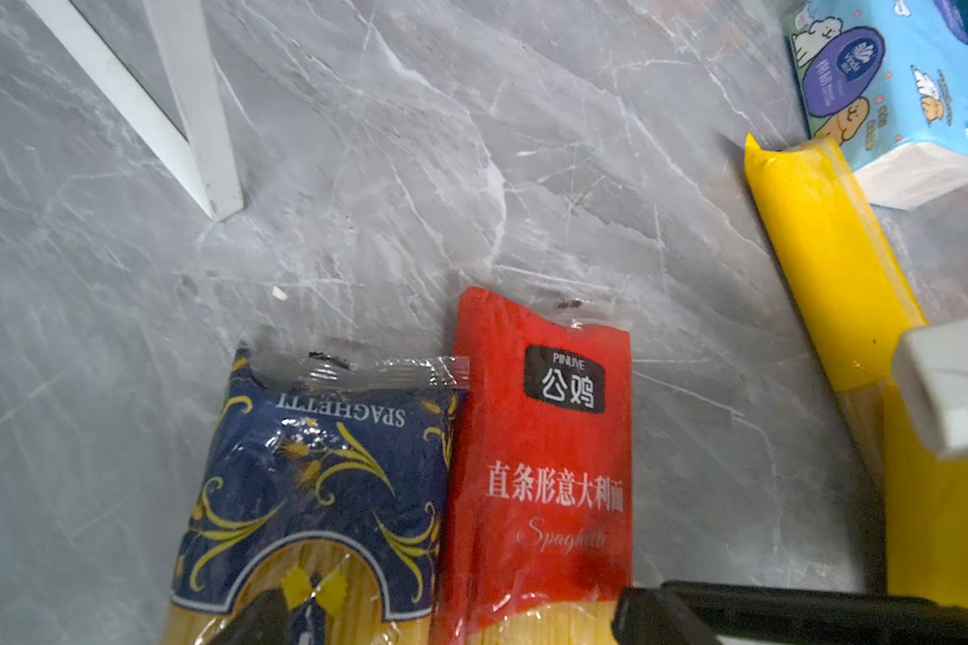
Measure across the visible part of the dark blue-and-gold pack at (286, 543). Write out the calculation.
Physical size ≈ 7.4 cm
Edge pixels: (187, 529), (436, 565)
Size in pixels = sqrt((436 - 187)^2 + (565 - 529)^2) = 252 px
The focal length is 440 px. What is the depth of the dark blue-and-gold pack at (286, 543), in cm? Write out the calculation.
Distance from the camera = focal length * physical size / size in pixels = 440 * 7.4 / 252 = 12.9 cm
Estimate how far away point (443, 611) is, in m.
0.144
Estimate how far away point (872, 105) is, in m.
0.279
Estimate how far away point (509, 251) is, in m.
0.210
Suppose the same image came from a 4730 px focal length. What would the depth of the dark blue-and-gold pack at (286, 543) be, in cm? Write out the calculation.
Distance from the camera = focal length * physical size / size in pixels = 4730 * 7.4 / 252 = 138.9 cm
